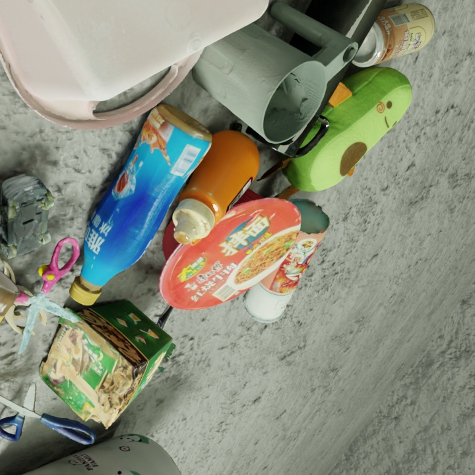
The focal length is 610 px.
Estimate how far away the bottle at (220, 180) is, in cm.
62.7
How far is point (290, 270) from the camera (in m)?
0.87
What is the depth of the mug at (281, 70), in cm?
57.3
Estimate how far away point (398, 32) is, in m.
0.70
